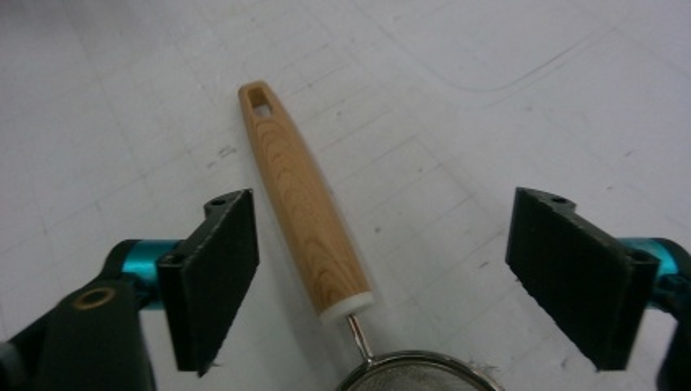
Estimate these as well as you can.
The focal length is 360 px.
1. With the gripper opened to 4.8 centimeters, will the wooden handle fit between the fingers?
Yes
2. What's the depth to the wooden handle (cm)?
12.6 centimeters
